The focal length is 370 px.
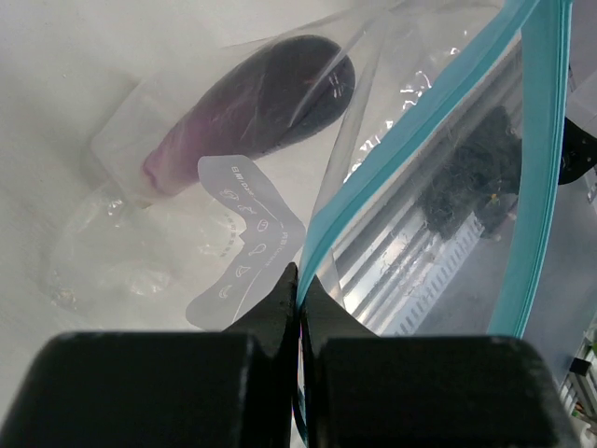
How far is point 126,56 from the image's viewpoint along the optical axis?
0.839ft

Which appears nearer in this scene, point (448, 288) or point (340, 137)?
point (340, 137)

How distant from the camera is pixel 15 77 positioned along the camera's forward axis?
22.5 centimetres

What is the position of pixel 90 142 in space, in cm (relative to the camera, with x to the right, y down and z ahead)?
(-14.5, -5.8, 24.7)

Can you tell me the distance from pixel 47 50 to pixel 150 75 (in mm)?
62

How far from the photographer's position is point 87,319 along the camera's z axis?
25.4cm

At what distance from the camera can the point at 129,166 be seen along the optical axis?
0.857ft

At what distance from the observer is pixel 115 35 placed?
25.1cm

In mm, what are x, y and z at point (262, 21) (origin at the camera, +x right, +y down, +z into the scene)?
(-34, -175, 309)

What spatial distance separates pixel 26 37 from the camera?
226mm

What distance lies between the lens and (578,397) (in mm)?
674

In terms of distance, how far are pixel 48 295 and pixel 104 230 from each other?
54 millimetres

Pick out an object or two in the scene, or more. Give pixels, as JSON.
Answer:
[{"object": "teal-blue zipper strip", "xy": [411, 140]}]

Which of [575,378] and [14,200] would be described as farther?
[575,378]

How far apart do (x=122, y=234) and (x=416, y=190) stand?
0.308 metres

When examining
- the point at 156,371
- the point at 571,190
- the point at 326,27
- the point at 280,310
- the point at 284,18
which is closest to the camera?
the point at 156,371

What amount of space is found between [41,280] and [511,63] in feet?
1.968

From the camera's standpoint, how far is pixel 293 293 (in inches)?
4.35
